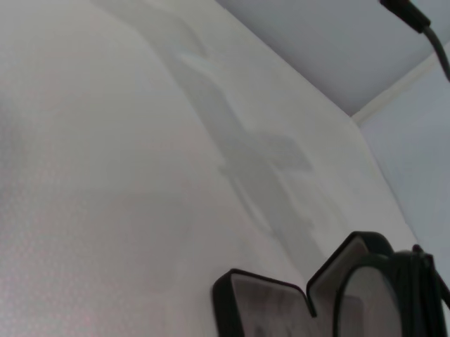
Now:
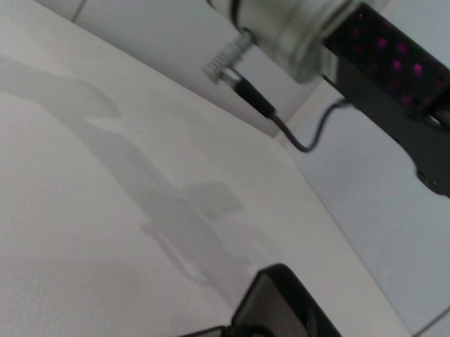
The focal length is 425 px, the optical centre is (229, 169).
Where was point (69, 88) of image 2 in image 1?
[164, 19]
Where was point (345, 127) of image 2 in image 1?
[433, 116]
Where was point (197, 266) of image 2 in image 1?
[265, 216]
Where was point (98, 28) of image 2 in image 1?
out of view
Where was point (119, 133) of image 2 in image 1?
[204, 73]
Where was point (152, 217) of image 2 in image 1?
[227, 159]
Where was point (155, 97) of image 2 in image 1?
[241, 48]
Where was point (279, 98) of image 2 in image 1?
[365, 75]
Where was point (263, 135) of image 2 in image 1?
[339, 111]
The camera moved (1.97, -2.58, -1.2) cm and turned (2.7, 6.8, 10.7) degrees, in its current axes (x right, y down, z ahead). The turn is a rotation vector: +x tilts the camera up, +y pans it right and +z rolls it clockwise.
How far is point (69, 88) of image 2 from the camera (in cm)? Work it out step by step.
Match in image 1: (164, 19)
Lens distortion: small
Without the rotation = (164, 19) rotated by (-2.7, -6.8, -10.7) degrees = (87, 57)
Shift in y = 57 - 88 = -31 px
Pixels from centre = 57 - 169 = -112 px
Depth = (focal length · move down - pixels from centre · move ahead) / shift = (425 · (-2.58) - (-112) · (-1.2)) / (-31) = (-1096.5 - 134.4) / (-31) = -1230.9 / (-31) = 39.7 cm
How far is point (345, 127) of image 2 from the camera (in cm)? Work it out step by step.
Match in image 1: (433, 116)
Lens distortion: small
Without the rotation = (433, 116) rotated by (-2.7, -6.8, -10.7) degrees = (363, 108)
Shift in y = 108 - 127 = -19 px
Pixels from centre = 108 - 169 = -61 px
Depth = (focal length · move down - pixels from centre · move ahead) / shift = (425 · (-2.58) - (-61) · (-1.2)) / (-19) = (-1096.5 - 73.2) / (-19) = -1169.7 / (-19) = 61.6 cm
